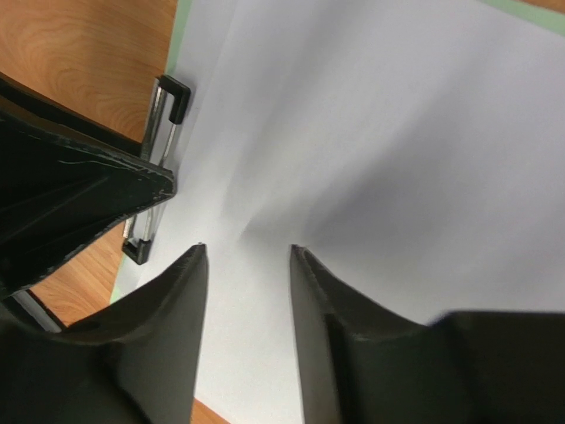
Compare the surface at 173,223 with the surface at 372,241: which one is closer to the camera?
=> surface at 372,241
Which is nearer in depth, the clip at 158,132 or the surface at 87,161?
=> surface at 87,161
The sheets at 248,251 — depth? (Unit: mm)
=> 185
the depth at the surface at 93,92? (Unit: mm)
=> 191
